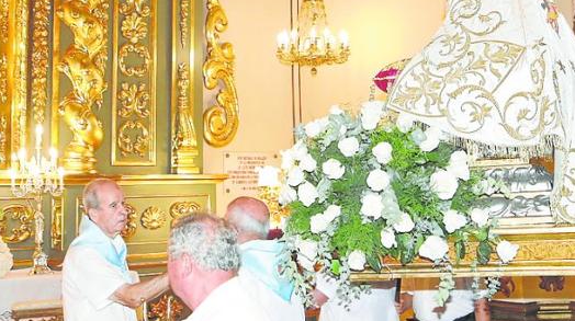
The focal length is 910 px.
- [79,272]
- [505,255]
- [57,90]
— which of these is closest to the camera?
[505,255]

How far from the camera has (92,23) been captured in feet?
25.8

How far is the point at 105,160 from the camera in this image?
26.4 ft

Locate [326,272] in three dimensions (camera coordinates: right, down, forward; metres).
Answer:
(0.12, 0.35, 2.89)

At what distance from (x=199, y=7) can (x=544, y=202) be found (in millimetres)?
6144

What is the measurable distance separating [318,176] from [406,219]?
0.37m

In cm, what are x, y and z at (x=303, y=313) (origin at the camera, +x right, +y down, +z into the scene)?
(7, 70, 422)

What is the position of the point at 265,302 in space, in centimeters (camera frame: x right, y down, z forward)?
(-9, 56, 362)

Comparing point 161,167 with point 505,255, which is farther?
point 161,167

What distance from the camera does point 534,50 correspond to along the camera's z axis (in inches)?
106

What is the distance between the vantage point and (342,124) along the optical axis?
2961 mm

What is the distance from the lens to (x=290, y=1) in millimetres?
9524

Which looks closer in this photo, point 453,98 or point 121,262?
point 453,98

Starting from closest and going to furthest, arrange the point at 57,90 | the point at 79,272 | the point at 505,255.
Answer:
the point at 505,255 < the point at 79,272 < the point at 57,90

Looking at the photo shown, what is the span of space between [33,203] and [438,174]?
5569 mm

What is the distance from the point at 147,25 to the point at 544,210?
19.8 feet

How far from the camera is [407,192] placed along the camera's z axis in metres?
2.74

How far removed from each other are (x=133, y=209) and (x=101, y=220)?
4.00 m

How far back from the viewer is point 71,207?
778cm

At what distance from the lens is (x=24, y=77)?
303 inches

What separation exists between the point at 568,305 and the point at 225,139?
357 centimetres

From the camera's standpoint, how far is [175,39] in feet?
27.3

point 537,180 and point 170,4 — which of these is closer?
point 537,180
